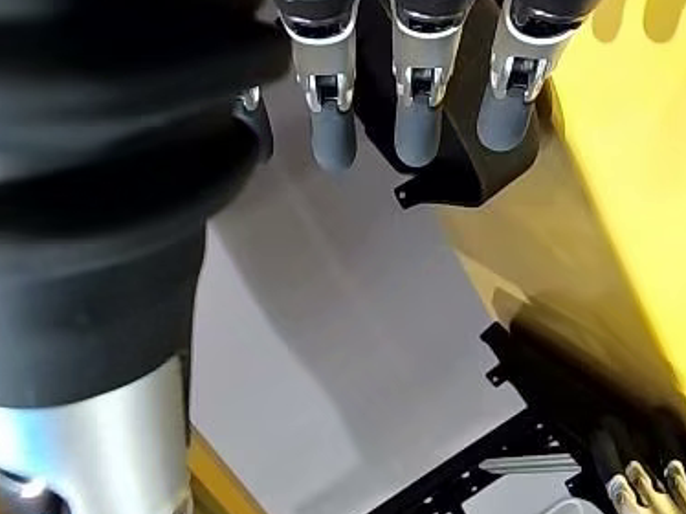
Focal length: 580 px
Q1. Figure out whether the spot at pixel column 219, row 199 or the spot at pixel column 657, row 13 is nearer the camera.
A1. the spot at pixel column 219, row 199

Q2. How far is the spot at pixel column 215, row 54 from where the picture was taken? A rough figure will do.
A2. 54 mm

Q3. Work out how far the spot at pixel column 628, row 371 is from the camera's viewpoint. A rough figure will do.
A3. 409 mm

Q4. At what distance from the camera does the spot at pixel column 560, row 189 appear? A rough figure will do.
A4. 326 mm

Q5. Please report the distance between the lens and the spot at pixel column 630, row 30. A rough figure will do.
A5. 197 mm

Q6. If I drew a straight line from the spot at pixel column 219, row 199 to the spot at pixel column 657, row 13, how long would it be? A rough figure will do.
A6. 179 mm

